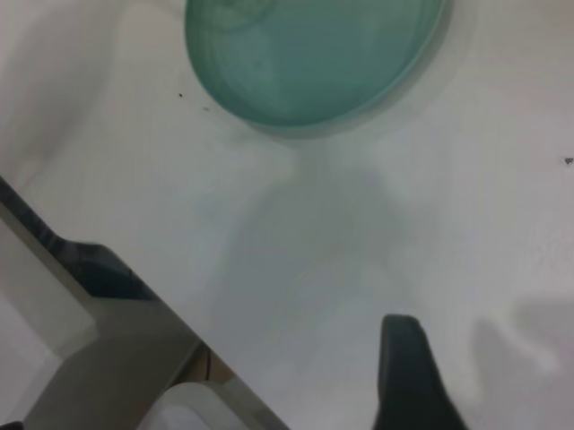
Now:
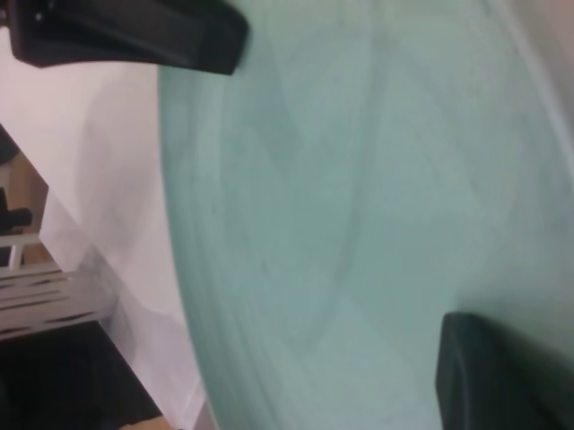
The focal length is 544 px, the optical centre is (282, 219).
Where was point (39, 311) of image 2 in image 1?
out of view
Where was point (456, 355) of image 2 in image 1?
on the gripper
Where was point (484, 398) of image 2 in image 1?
on the gripper
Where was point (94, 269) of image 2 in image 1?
out of view
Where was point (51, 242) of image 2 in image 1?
out of view
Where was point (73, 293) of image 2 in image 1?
out of view
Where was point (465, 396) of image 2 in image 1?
on the gripper
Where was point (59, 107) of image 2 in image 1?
out of view
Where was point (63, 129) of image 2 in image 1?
out of view
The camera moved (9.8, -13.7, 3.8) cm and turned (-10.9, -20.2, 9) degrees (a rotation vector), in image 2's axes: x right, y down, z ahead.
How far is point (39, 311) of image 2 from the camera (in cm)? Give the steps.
Same point in image 1: out of view, so can't triangulate
Estimated depth ≈ 106.6 cm
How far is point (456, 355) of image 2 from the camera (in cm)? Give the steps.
Same point in image 1: it moves with the camera, so can't triangulate
Estimated depth ≈ 10.9 cm
